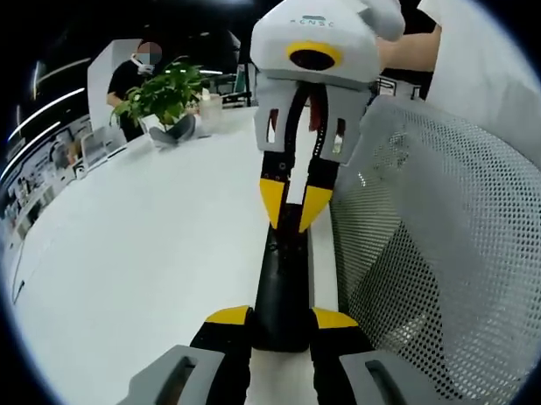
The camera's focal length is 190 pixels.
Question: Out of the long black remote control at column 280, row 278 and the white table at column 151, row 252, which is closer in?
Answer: the long black remote control

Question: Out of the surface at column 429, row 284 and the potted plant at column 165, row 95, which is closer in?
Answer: the surface at column 429, row 284

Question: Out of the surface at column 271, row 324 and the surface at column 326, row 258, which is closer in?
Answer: the surface at column 271, row 324

